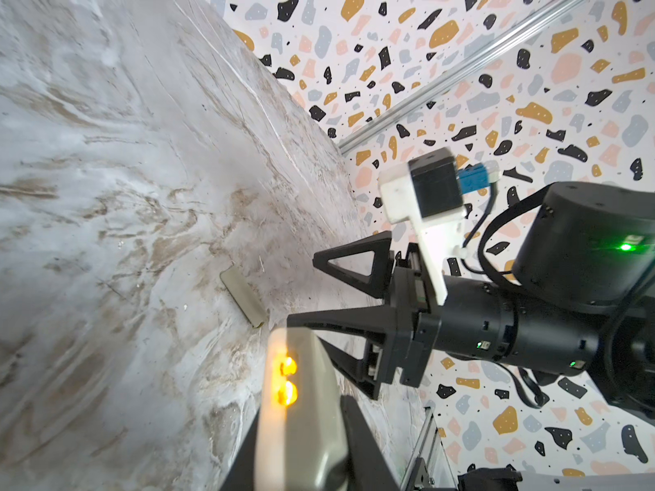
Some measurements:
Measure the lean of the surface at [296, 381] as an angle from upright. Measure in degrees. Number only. 29
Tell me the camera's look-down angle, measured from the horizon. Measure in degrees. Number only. 22
